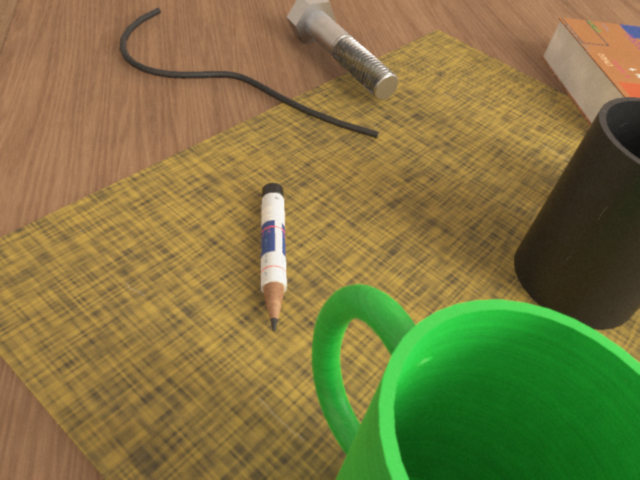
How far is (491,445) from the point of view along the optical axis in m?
0.178

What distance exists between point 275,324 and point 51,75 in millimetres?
235

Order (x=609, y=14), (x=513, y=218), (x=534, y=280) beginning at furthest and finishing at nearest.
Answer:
(x=609, y=14), (x=513, y=218), (x=534, y=280)

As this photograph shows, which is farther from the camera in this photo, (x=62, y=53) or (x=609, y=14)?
(x=609, y=14)

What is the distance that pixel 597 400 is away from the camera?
0.462ft

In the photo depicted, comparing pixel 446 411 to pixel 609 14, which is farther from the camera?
pixel 609 14

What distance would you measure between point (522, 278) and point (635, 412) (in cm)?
16.3

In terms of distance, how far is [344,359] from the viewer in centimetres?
24.5

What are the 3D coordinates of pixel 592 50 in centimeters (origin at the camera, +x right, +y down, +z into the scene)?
(20.5, -14.2, 42.5)

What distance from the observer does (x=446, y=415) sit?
175 millimetres

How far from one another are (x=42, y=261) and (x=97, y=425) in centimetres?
8.7

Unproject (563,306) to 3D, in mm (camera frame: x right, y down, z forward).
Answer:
(118, 32, 275)

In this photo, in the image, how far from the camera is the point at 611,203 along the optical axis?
23.5cm

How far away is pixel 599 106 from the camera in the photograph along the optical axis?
1.343ft

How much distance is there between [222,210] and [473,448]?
173 mm

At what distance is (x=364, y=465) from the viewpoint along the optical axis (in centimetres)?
11.9

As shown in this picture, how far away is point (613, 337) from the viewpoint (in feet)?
0.910
